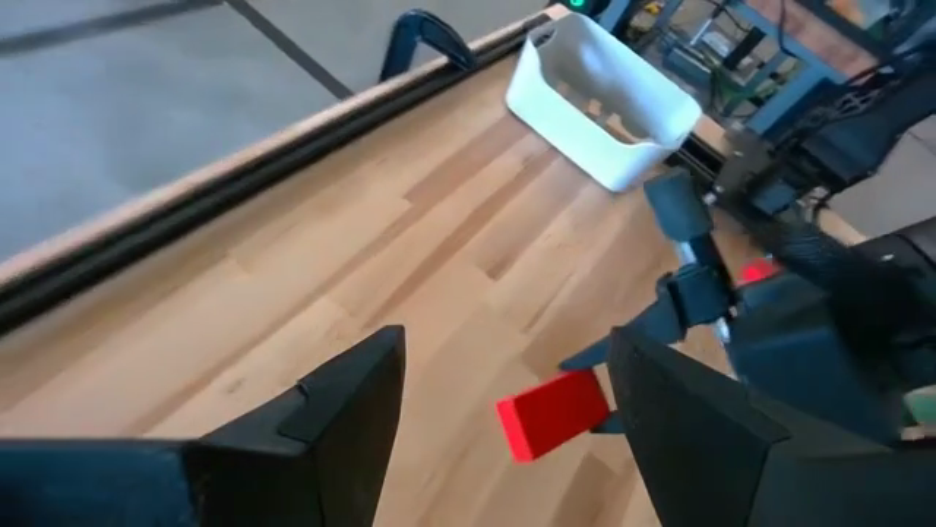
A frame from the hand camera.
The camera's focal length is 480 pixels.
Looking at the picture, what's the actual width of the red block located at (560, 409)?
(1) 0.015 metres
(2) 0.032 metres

2

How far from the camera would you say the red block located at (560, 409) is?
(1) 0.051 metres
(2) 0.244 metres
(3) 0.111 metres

2

